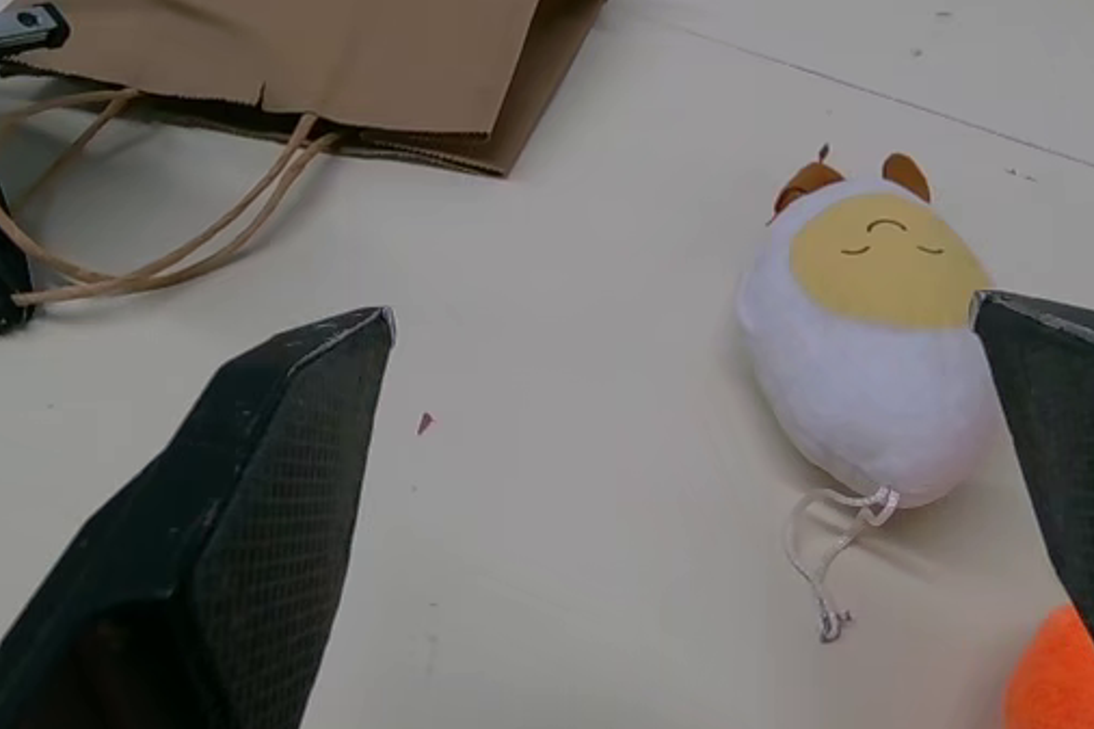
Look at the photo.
The width across the egg plush at pixel (855,301) works out to 0.06 metres.
The distance between the lens and the egg plush at pixel (855,301) is 0.19 metres.
